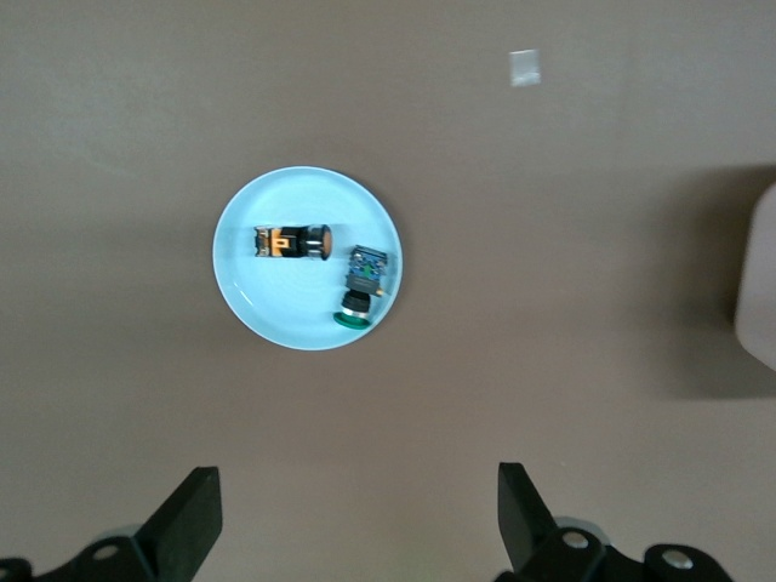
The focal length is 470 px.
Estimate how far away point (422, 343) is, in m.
0.509
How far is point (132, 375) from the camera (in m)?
0.519
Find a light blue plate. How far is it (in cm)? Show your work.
Position in the image: (286, 300)
Opposite edges: (214, 258), (401, 258)
Size in the image = 401 - 214 = 187 px
True size ~ 18.6 cm
Distance = focal length * true size / size in the image = 470 * 18.6 / 187 = 46.7 cm
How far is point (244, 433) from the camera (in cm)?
54.1
